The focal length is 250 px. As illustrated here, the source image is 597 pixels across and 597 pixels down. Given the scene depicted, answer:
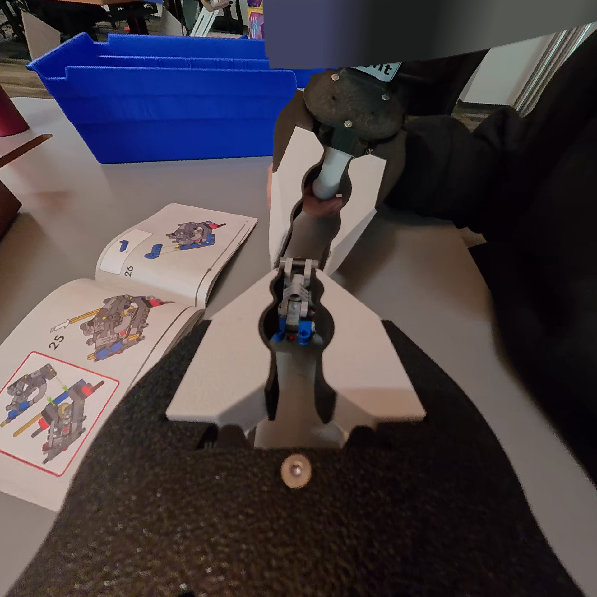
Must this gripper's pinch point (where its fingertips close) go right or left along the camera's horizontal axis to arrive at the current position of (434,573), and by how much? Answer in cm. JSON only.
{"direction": "right", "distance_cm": 2.1}

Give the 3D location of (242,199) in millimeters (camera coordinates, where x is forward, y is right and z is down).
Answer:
(312, -69, -123)

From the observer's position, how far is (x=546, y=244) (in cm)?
19.3

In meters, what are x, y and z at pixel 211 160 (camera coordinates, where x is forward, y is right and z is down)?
(0.371, -0.129, -0.204)

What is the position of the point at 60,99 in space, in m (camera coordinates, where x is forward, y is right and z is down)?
(0.280, -0.266, -0.223)

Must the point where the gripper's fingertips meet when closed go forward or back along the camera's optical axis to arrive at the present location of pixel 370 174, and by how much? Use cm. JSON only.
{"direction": "forward", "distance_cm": 2.0}

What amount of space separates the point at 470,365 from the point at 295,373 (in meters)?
0.134

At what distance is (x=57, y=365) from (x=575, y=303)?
335 mm

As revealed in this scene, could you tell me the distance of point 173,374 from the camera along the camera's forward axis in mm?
74

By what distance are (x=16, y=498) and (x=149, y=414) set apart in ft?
0.485

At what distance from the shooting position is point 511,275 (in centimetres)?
22.2

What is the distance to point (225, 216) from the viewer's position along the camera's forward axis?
11.35 inches

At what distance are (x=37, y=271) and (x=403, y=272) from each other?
339mm

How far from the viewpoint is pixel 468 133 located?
27.1 cm

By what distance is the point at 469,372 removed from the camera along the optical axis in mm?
187

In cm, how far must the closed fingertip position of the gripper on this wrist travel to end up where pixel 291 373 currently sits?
7.4

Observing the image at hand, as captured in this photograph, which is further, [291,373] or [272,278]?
[291,373]

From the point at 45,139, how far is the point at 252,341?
539 mm

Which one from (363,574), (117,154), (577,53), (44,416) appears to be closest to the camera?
(363,574)

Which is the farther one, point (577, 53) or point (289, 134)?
point (577, 53)

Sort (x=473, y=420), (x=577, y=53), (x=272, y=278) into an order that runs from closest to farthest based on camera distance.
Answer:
(x=473, y=420) → (x=272, y=278) → (x=577, y=53)

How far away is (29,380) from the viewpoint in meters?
0.157

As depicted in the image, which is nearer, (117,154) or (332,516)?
(332,516)

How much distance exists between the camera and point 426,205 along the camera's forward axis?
297mm

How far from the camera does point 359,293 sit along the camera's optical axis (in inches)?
9.06

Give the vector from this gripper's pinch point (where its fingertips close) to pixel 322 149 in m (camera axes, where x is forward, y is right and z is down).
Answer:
(0.019, 0.017, -0.088)

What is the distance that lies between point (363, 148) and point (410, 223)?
0.152 metres
